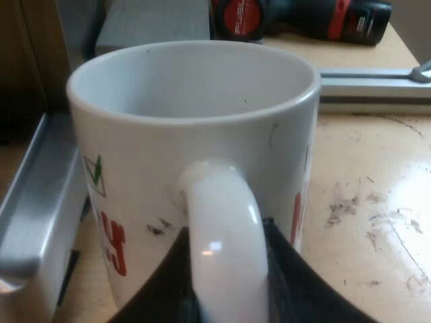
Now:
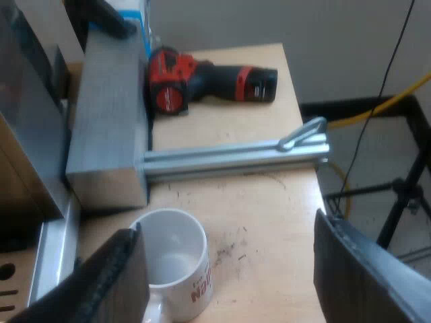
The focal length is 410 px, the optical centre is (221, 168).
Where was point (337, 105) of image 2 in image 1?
hidden
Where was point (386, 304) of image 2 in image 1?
on the gripper
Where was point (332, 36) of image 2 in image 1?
hidden
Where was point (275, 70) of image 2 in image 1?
out of view
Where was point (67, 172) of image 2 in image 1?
[98, 44]
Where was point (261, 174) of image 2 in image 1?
[379, 116]
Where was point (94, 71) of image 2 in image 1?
out of view
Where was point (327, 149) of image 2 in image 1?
out of view
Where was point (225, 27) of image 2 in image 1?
hidden
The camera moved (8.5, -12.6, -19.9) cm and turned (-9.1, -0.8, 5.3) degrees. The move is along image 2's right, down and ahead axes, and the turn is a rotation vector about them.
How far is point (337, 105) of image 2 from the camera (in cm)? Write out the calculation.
Same point in image 1: hidden, so can't triangulate
Estimated depth ≈ 161.4 cm
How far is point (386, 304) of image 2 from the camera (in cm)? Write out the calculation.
Same point in image 1: it moves with the camera, so can't triangulate
Estimated depth ≈ 7.9 cm
